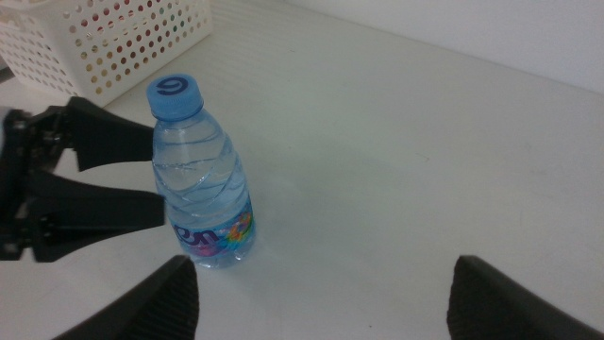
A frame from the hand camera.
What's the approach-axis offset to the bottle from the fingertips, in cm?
16.9
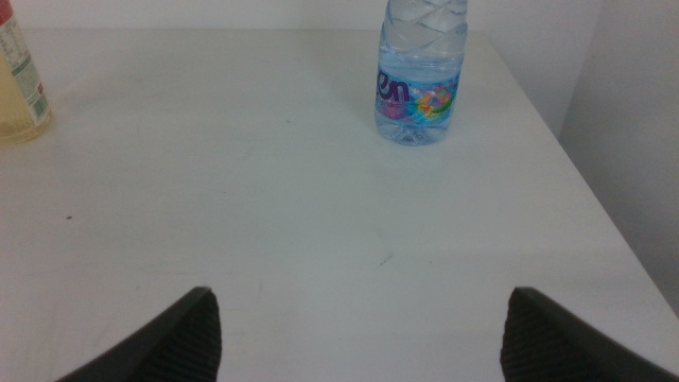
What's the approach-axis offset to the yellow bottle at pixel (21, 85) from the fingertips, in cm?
28.1
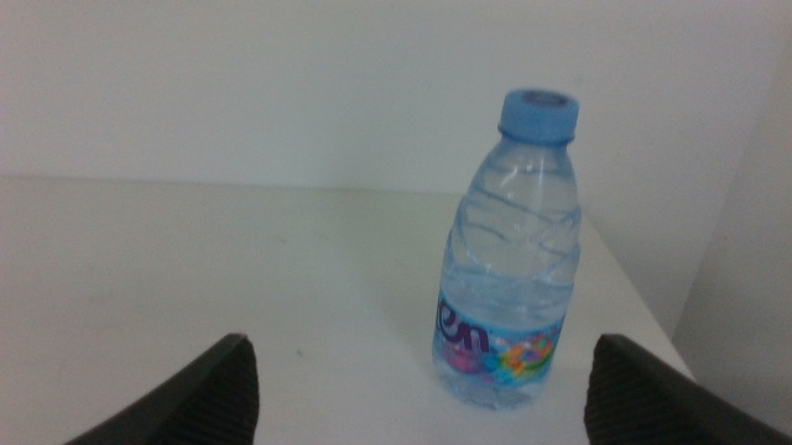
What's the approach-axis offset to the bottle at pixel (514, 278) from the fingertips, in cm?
13.0
